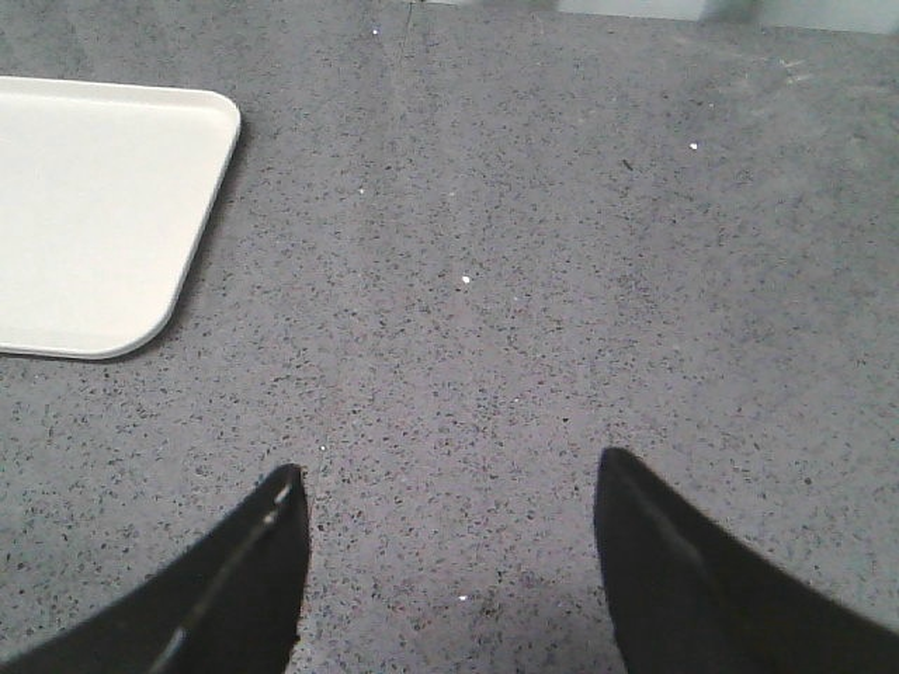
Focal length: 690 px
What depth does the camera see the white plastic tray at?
17.2 inches
